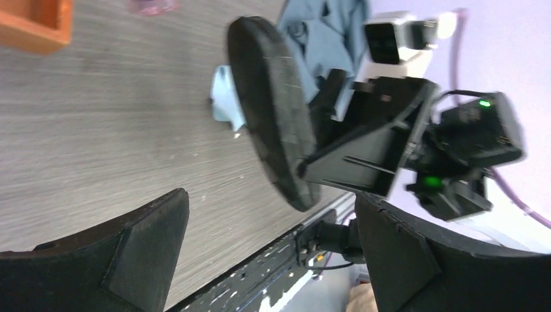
In this image, the depth of the spot at pixel (87, 49) is roughly 249 mm.
The depth of the spot at pixel (434, 283) is 74 mm.
The range from the camera to the spot at pixel (158, 285) is 110 mm.
Comparing the spot at pixel (502, 45) with the spot at pixel (74, 122), the nearer to the camera is the spot at pixel (74, 122).
Between the spot at pixel (201, 172) and the spot at pixel (141, 114), the object deeper in the scene is the spot at pixel (201, 172).
